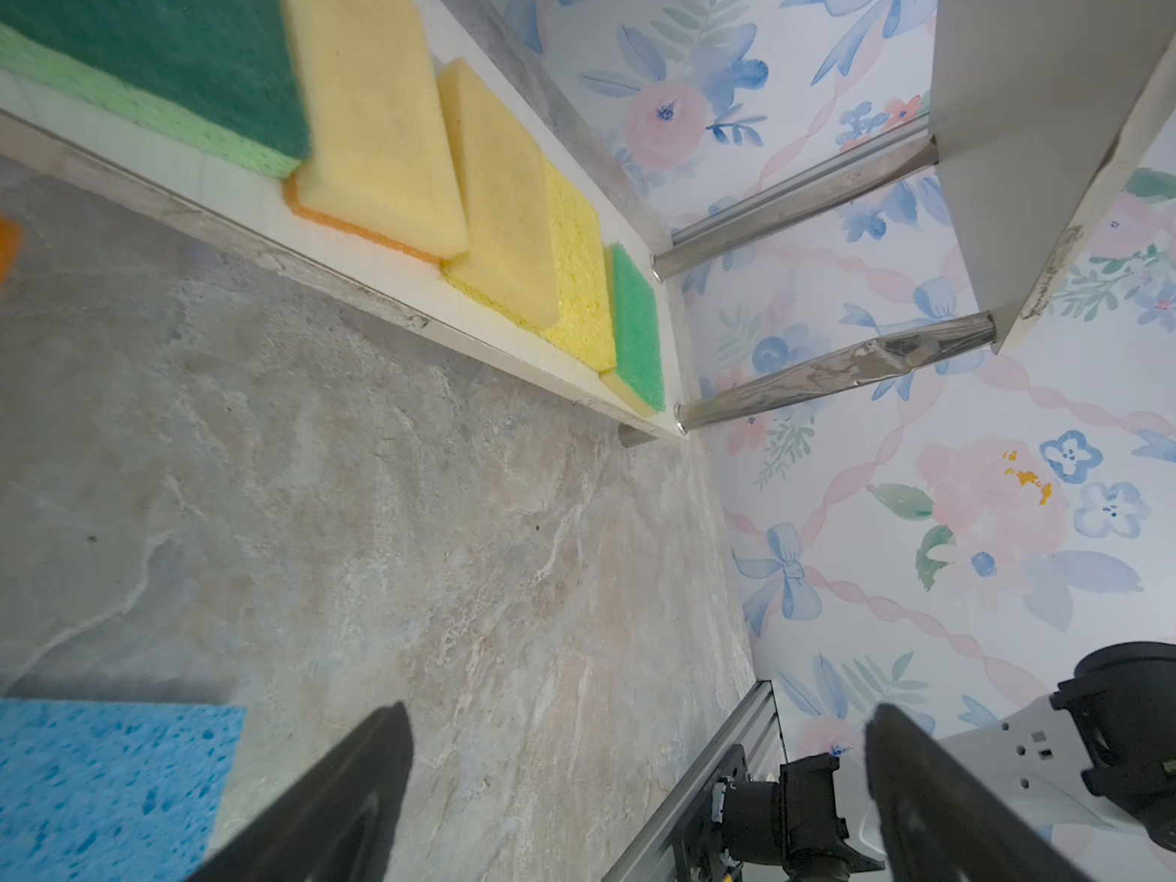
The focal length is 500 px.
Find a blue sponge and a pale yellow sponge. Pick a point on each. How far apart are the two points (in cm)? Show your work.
Blue sponge: at (70, 789), depth ≈ 13.8 cm
Pale yellow sponge: at (500, 273), depth ≈ 25.2 cm
Gap across the image ≈ 19.0 cm
Depth gap = 25.2 - 13.8 = 11.4 cm
Distance = √(gap across the image² + depth gap²) = √(19.0² + 11.4²) = 22.2 cm
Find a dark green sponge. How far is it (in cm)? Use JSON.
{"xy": [170, 50], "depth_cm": 14.0}
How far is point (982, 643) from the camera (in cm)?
68.3
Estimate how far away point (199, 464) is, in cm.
19.5
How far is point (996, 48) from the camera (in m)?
0.268
